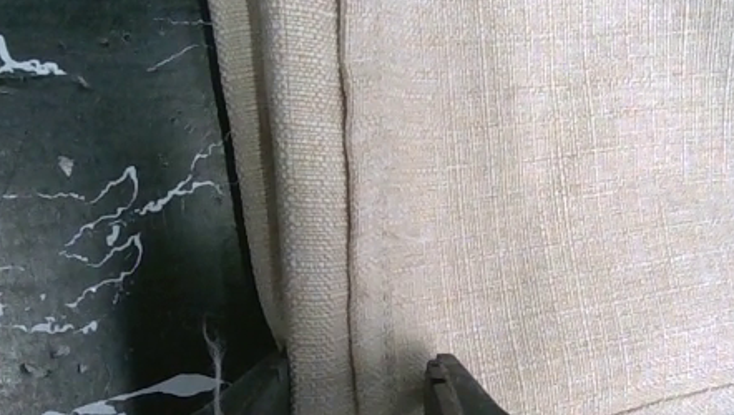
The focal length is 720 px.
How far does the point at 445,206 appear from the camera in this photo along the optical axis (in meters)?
0.15

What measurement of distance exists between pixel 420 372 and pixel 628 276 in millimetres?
56

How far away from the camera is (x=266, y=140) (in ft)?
0.47

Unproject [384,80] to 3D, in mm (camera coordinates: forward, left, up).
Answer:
(148, -4, 25)

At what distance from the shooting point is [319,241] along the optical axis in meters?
0.14

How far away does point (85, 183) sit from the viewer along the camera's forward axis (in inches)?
5.54

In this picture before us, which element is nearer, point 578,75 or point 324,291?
point 324,291

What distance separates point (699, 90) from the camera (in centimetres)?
16.9

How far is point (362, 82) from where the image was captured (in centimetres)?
14.6

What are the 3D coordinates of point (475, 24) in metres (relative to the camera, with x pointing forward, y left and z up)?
(0.155, -0.023, 0.038)

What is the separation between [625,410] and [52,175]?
5.33 inches

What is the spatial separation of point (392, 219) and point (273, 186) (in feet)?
0.08

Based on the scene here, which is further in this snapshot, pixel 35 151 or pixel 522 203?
pixel 522 203

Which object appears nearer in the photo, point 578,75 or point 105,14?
point 105,14

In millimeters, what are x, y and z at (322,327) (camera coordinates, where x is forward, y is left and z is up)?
(141, 9, -24)

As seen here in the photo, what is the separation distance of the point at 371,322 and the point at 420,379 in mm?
18

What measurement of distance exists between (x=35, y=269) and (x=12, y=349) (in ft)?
0.05

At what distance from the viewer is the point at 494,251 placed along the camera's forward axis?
0.16 m

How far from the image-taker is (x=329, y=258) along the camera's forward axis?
0.14m

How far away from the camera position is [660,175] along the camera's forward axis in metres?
0.17

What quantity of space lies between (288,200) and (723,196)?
4.20 inches
